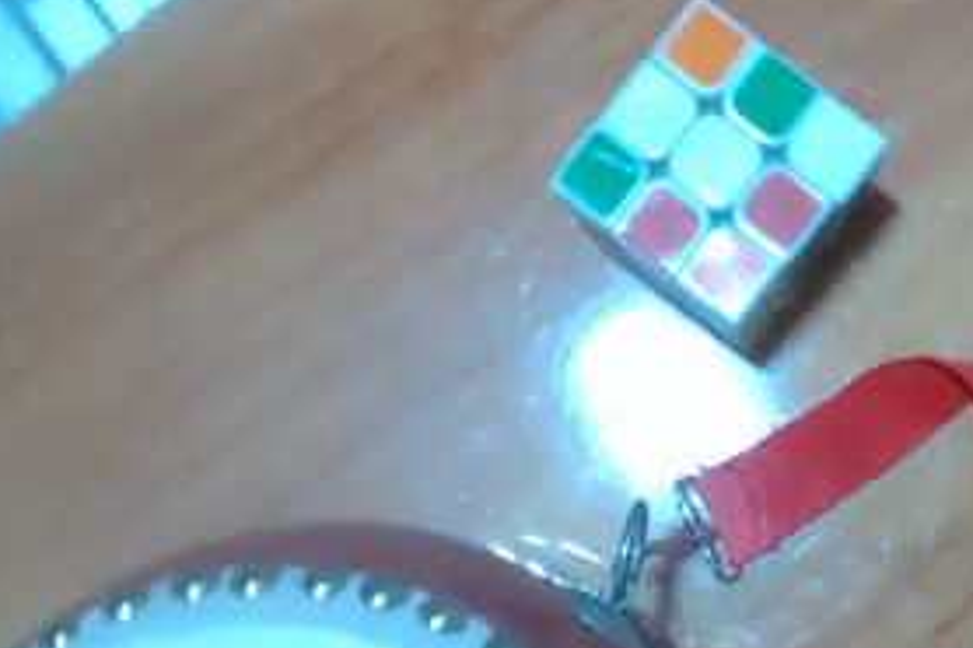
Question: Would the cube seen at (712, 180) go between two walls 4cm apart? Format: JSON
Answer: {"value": false}

